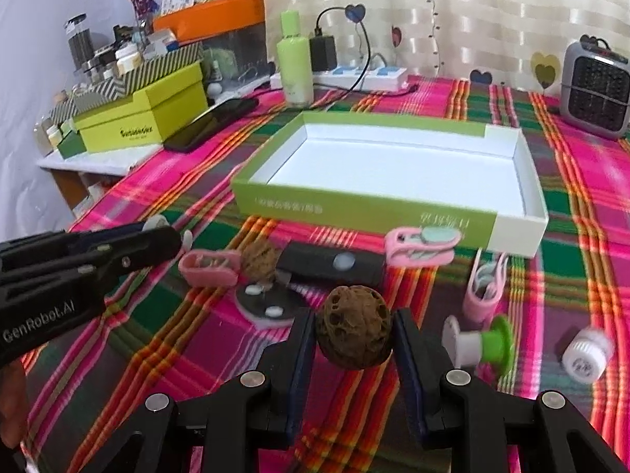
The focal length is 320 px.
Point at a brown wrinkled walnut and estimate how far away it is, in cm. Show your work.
Pixel: (354, 319)
Opposite edges: (352, 286), (355, 369)
Apparent size = sqrt((355 - 352)^2 + (369 - 286)^2) = 83 px
True size: about 3.0 cm
Distance = focal length * true size / apparent size = 320 * 3.0 / 83 = 11.6 cm
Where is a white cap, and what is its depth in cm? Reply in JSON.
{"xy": [586, 359], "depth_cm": 12.5}
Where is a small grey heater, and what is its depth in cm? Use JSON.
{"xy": [597, 78], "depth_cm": 30.7}
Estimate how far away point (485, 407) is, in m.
0.065
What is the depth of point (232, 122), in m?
0.441
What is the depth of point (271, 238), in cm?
24.4
